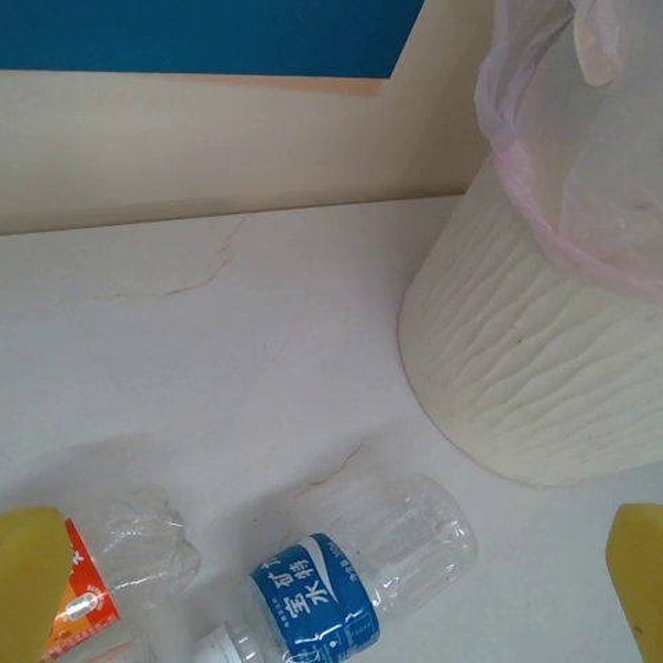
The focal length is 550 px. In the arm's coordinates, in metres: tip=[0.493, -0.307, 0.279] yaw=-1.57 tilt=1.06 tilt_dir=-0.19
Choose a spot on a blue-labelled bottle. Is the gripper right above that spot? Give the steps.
Blue-labelled bottle: at (323, 597)
Where the gripper would land: (195, 636)
Offset right in the picture ≈ 0.059 m
Offset up in the picture ≈ 0.015 m
Picture right, in the arm's axes = (cos(yaw), sin(yaw)) = (cos(-1.57), sin(-1.57)) = (0.001, -1.000)
Picture up, in the arm's axes = (-sin(yaw), cos(yaw)) = (1.000, 0.001)
Move = offset right × picture right + offset up × picture up = 0.059 × (0.001, -1.000) + 0.015 × (1.000, 0.001) = (0.015, -0.059) m
Target = tip + move = (0.493, -0.307) + (0.015, -0.059) = (0.508, -0.366) m
Length of the move = √(0.015² + (-0.059)²) = 0.061 m
Lined up (within 0.02 m)? 0.061 ≥ 0.02, so no
